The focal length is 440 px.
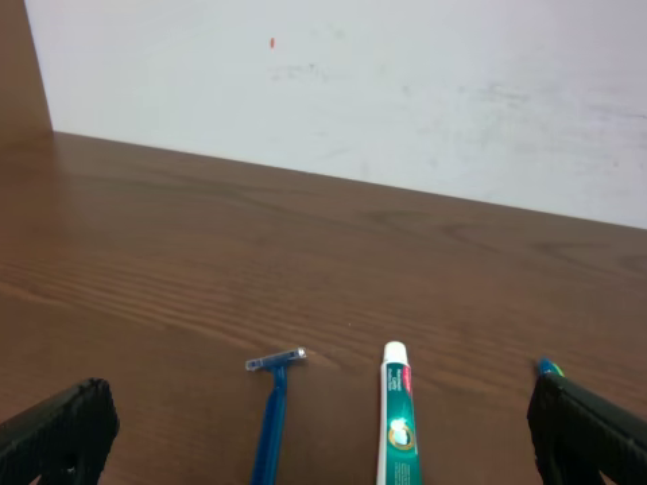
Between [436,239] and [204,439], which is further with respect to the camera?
[436,239]

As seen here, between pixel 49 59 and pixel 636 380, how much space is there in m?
0.803

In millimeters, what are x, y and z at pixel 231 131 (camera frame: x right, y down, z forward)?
(-134, -161, 631)

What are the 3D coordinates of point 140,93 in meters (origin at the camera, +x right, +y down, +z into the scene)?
(-0.267, -0.217, 0.629)

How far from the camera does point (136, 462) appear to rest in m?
0.245

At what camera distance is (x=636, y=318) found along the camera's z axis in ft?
1.353

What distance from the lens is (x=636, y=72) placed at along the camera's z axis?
496mm

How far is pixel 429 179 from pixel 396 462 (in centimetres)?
43.2

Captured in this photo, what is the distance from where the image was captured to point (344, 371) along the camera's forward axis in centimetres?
32.1

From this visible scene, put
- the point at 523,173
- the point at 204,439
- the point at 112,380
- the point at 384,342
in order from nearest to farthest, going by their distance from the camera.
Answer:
1. the point at 204,439
2. the point at 112,380
3. the point at 384,342
4. the point at 523,173

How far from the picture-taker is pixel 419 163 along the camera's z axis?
59.9 centimetres

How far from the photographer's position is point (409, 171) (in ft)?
1.998

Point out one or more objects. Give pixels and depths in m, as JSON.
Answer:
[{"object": "white wall", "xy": [417, 94], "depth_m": 0.556}, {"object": "razor", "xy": [271, 418], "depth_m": 0.278}]

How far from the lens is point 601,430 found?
0.239ft

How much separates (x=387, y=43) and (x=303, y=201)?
0.217m

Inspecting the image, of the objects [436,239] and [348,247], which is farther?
[436,239]

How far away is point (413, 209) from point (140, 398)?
15.48 inches

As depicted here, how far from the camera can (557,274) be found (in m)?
0.466
